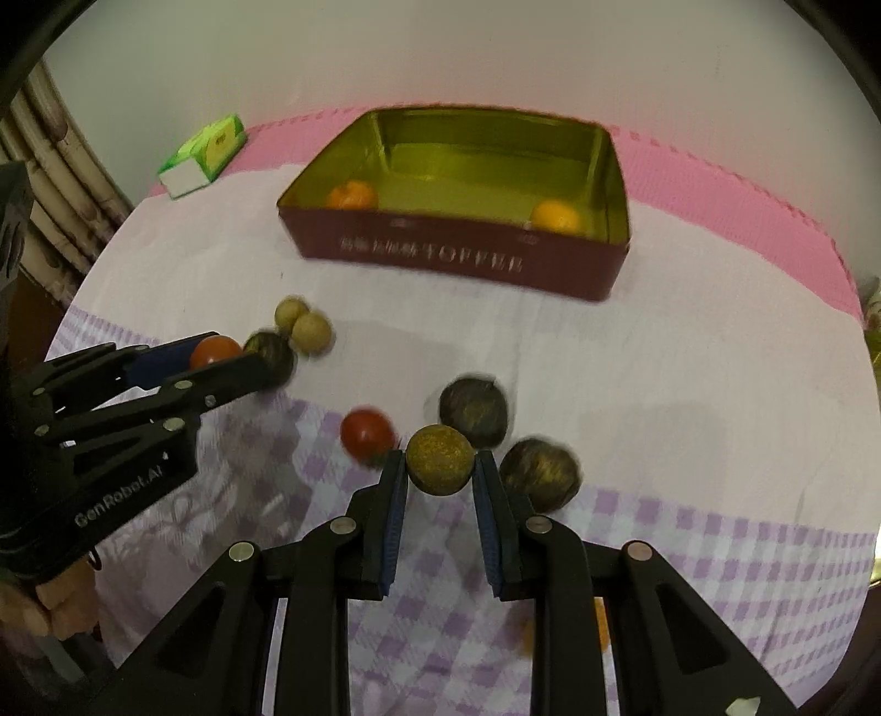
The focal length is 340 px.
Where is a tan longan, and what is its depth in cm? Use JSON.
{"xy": [440, 461], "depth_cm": 10.5}
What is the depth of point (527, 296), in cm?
20.3
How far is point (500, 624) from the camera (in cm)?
12.9
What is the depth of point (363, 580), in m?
0.061
